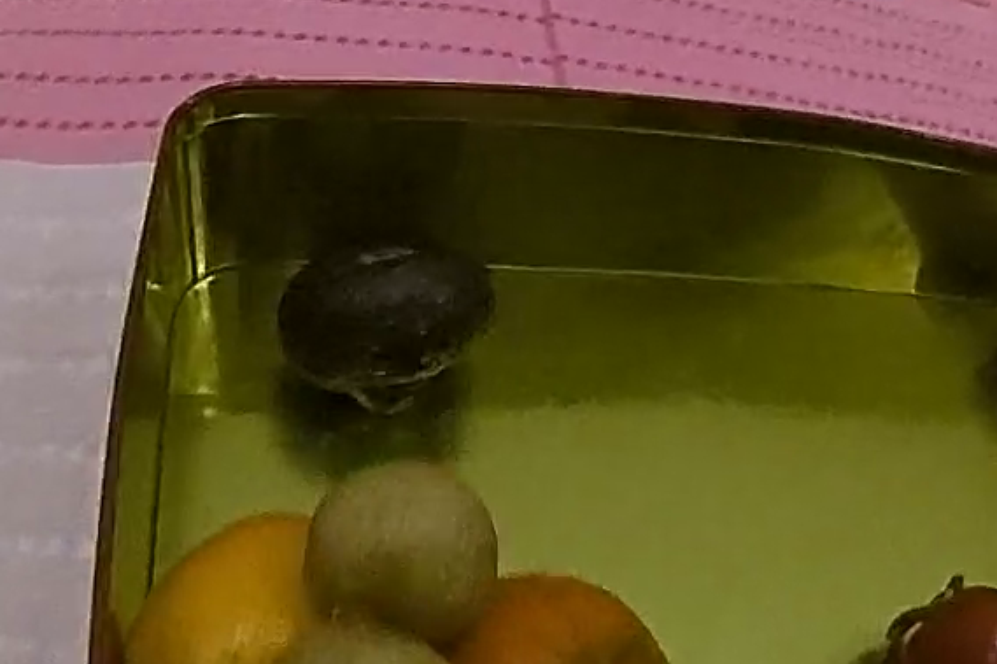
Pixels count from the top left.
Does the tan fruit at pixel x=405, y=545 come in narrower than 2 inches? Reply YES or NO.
YES.
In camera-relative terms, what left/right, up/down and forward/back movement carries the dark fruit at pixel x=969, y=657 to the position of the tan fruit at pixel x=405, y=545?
Left: 3.8 inches, then up: 0.8 inches, then back: 1.0 inches.
